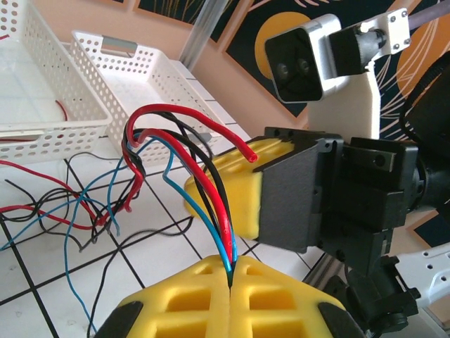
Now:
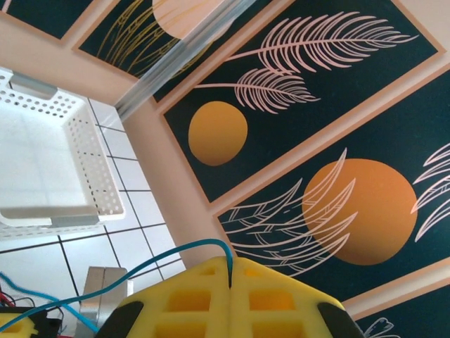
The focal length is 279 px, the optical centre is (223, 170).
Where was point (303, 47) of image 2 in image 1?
out of view
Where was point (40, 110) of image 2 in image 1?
[128, 70]
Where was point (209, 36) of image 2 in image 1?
out of view
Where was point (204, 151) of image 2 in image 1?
hidden
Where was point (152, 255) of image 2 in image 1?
hidden
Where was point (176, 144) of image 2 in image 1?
[246, 74]
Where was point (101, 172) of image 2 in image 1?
[195, 105]
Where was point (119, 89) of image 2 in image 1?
[179, 42]
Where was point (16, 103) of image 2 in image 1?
[110, 67]
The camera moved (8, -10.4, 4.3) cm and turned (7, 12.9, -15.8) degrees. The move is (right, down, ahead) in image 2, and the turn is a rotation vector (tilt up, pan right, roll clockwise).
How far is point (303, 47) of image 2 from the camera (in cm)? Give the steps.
Match in image 1: out of view, so can't triangulate
Depth ~ 66.9 cm
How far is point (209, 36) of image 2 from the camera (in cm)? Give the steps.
Match in image 1: out of view, so can't triangulate
Depth ~ 77.8 cm
